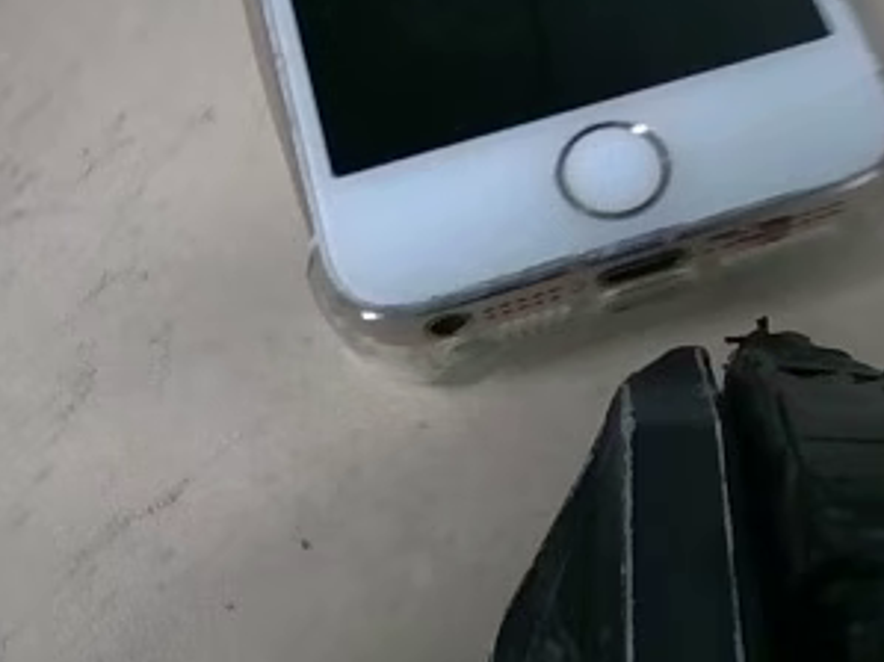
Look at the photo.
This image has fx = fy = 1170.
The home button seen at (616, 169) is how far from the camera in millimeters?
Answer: About 109 millimetres.
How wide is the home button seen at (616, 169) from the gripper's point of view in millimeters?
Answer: About 10 millimetres.
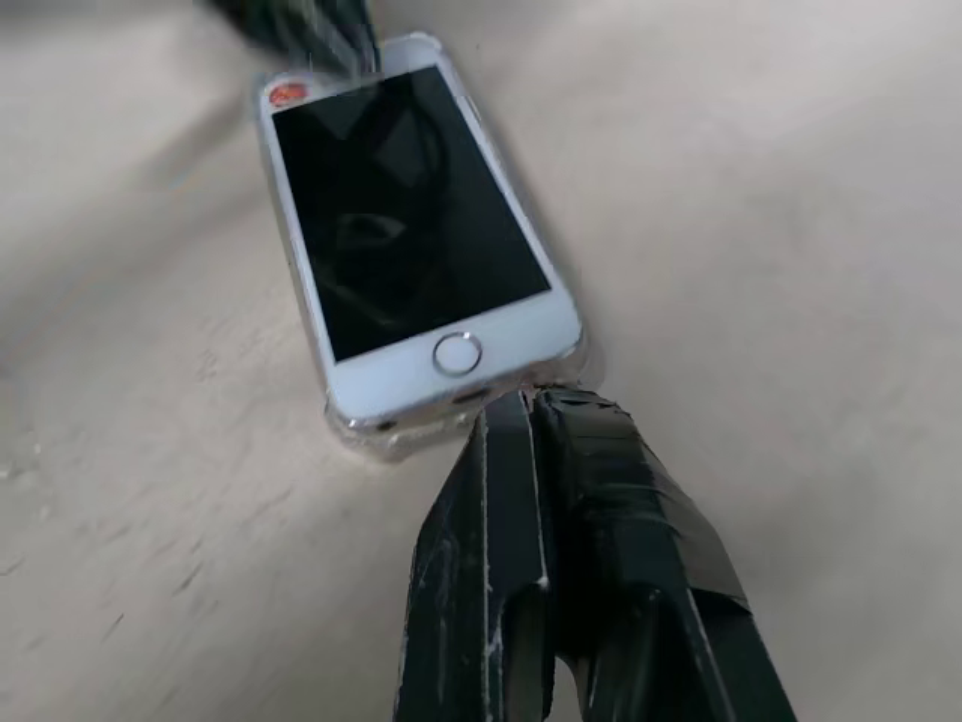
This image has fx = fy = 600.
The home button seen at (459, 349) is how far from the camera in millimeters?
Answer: About 127 millimetres.
